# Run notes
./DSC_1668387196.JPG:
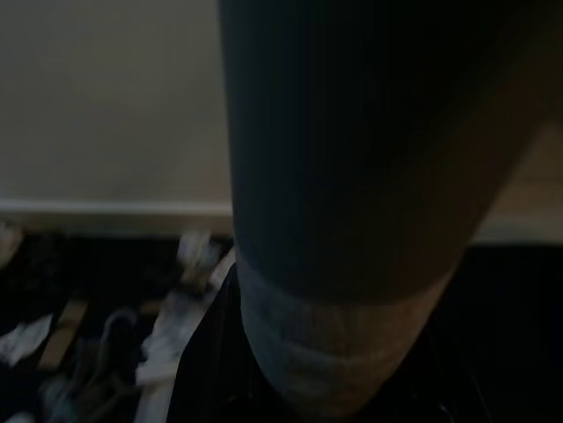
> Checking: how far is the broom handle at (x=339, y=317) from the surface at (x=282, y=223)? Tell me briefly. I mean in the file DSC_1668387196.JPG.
Best guess: 15 millimeters.
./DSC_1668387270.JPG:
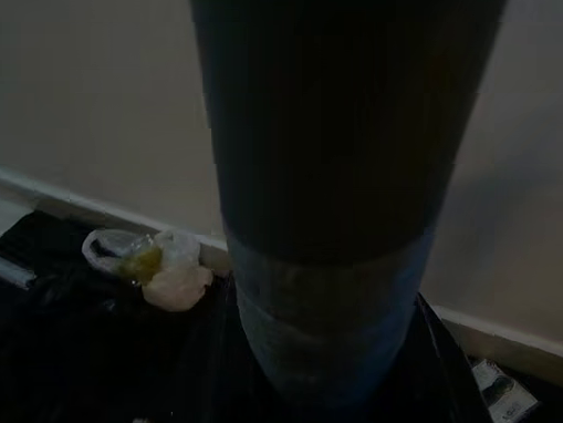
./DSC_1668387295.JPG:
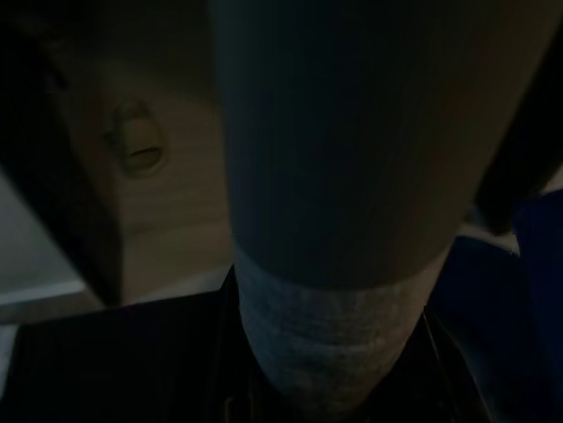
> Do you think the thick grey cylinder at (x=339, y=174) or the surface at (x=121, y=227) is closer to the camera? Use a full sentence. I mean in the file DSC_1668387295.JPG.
The thick grey cylinder at (x=339, y=174) is closer to the camera.
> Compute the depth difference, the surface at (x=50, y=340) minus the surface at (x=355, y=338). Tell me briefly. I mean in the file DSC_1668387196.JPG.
742 millimeters more distance.
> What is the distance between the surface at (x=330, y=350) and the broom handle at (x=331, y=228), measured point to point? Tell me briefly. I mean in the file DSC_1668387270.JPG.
roughly 18 millimeters
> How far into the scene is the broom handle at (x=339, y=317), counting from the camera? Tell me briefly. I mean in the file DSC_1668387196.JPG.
It's 59 millimeters away.
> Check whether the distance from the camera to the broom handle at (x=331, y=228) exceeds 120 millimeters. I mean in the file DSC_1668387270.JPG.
no
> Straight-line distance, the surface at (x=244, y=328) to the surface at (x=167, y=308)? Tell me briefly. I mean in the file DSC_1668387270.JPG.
They're about 731 millimeters apart.
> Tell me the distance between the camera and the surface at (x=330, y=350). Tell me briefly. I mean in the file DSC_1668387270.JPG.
Around 60 millimeters.
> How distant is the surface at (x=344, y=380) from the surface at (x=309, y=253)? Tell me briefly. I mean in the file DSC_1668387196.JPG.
About 19 millimeters.
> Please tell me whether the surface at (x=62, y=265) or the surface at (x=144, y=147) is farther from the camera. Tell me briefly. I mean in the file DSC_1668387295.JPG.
That would be the surface at (x=144, y=147).
